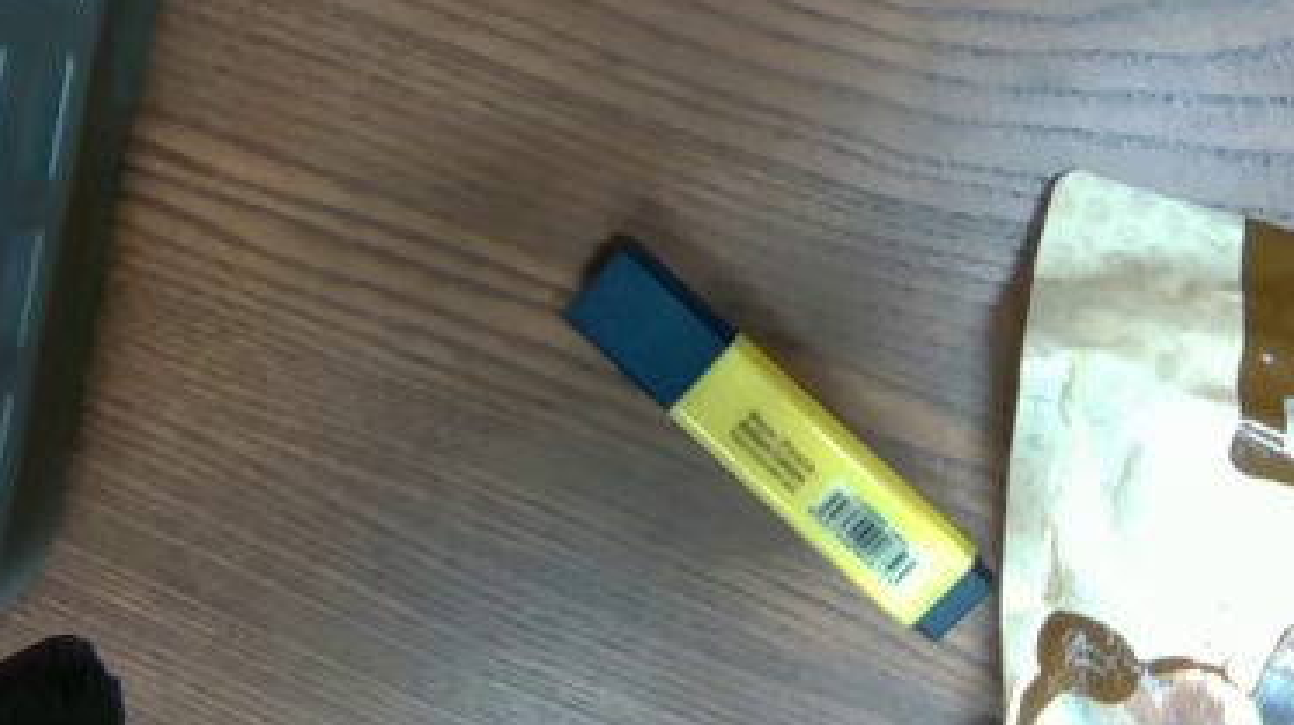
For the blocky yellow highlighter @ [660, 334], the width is 0.9 inches.
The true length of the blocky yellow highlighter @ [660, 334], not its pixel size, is 4.5 inches.
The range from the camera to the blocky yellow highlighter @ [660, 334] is 9.9 inches.
